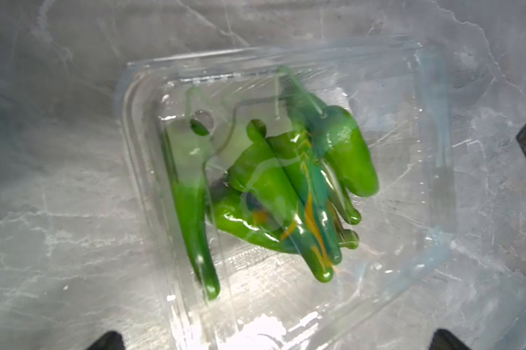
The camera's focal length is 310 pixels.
<question>Is the pepper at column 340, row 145 right or left of the gripper's fingertips from this viewpoint?</question>
<answer>Right</answer>
<question>Which way, left or right, should the pepper be dragged across the image to reach the container at column 247, row 335?</question>
<answer>Left</answer>
<question>Image-space vertical direction needed to move the container at column 247, row 335 onto the pepper: up or down?</question>
<answer>Up</answer>
<question>Is 3 cm of forward travel too little to carry the fingertips to the point where they line up with the container at column 247, row 335? True or false?</question>
<answer>True</answer>
